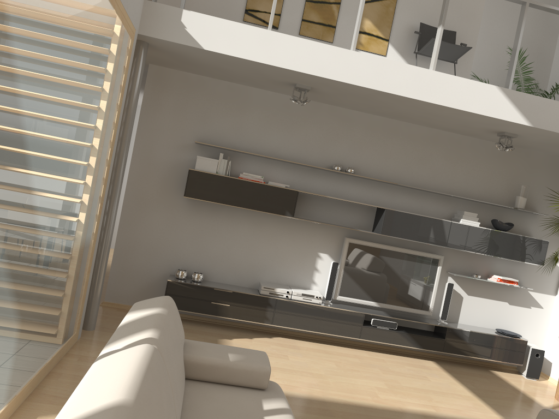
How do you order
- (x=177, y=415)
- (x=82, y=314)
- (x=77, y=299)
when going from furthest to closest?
1. (x=82, y=314)
2. (x=77, y=299)
3. (x=177, y=415)

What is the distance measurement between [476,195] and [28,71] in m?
5.10

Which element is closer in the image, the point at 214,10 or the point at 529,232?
the point at 214,10

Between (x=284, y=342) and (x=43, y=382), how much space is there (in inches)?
102

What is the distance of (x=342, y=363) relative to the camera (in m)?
4.98

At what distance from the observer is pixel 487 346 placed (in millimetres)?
5643

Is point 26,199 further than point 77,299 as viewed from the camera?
No

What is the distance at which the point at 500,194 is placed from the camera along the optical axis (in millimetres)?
5888

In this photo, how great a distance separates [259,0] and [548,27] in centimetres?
445

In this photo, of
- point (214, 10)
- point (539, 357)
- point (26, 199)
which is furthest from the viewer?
point (539, 357)

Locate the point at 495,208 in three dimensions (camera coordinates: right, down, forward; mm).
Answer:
(2627, -10, 5890)

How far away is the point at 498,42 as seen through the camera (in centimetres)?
694

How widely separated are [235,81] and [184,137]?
83 centimetres

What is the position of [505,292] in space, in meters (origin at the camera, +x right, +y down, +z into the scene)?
(2.79, 1.03, 5.97)

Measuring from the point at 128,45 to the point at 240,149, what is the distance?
72.4 inches

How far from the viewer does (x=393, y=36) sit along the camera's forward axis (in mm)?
5614

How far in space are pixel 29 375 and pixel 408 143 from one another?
447 cm

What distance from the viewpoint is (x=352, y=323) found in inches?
213

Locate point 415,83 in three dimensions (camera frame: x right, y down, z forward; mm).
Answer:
(1277, -1185, 4540)

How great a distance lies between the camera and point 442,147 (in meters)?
5.76

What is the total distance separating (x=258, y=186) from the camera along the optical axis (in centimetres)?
520

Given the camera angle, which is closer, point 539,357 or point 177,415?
point 177,415

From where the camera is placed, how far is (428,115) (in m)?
5.11
